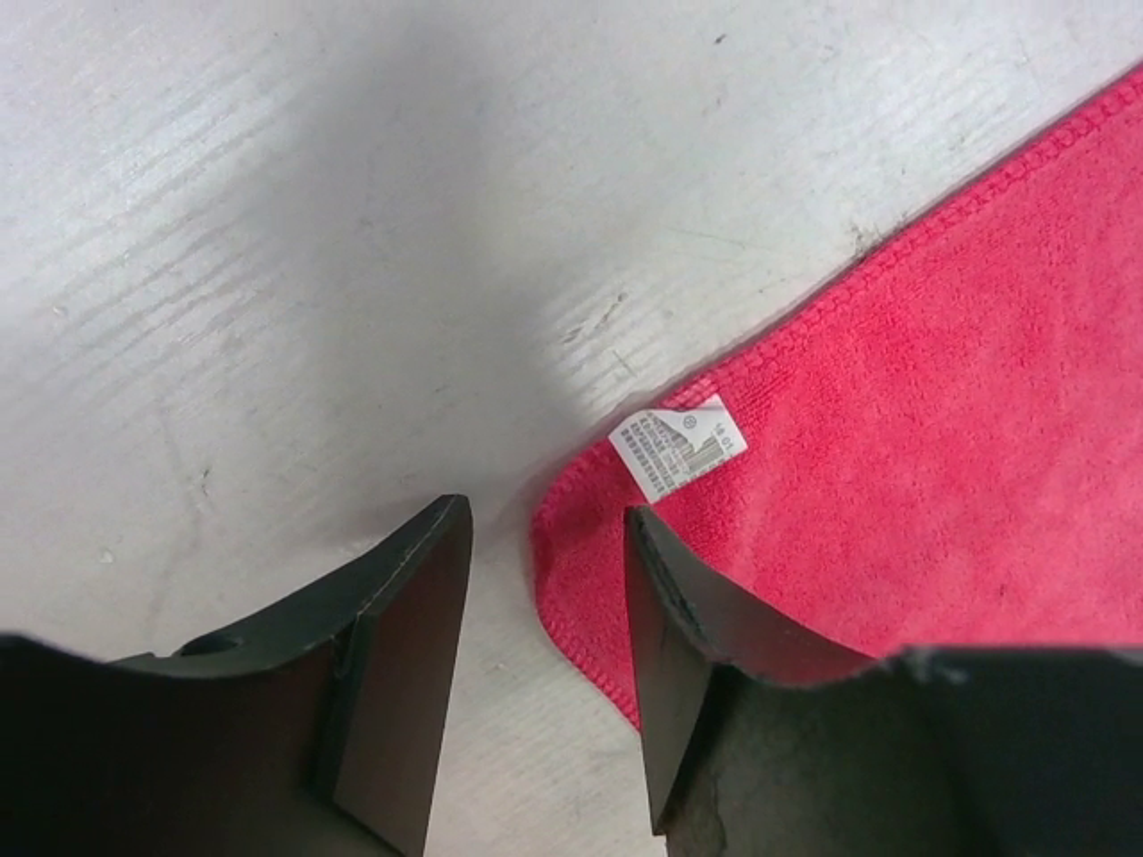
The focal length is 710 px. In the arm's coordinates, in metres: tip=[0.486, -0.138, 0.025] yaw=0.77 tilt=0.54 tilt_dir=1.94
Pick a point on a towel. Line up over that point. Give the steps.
Towel: at (934, 486)
Going straight down, the gripper lands at: (539, 505)
Offset right in the image ~ 0.103 m
Offset up in the image ~ -0.007 m, ignoring height (the point only appears above the landing spot because of the viewpoint)
Image right, in the arm's axes = (cos(yaw), sin(yaw)) = (cos(0.77), sin(0.77)) = (0.718, 0.696)
Image up, in the arm's axes = (-sin(yaw), cos(yaw)) = (-0.696, 0.718)
Move = offset right * image right + offset up * image up = 0.103 * (0.718, 0.696) + (-0.007) * (-0.696, 0.718) = (0.079, 0.067) m
Goal = tip + move = (0.486, -0.138) + (0.079, 0.067) = (0.565, -0.071) m
Distance to move = sqrt(0.079**2 + 0.067**2) = 0.104 m
Lined up before moving (within 0.02 m)? 0.104 >= 0.02, so no
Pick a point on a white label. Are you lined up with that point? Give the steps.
White label: at (668, 447)
Going straight down, the gripper lands at: (539, 505)
Offset right in the image ~ 0.029 m
Offset up in the image ~ 0.012 m
Image right, in the arm's axes = (cos(yaw), sin(yaw)) = (cos(0.77), sin(0.77)) = (0.718, 0.696)
Image up, in the arm's axes = (-sin(yaw), cos(yaw)) = (-0.696, 0.718)
Move = offset right * image right + offset up * image up = 0.029 * (0.718, 0.696) + 0.012 * (-0.696, 0.718) = (0.012, 0.029) m
Goal = tip + move = (0.486, -0.138) + (0.012, 0.029) = (0.498, -0.109) m
Distance to move = sqrt(0.012**2 + 0.029**2) = 0.031 m
Lined up (within 0.02 m)? 0.031 >= 0.02, so no
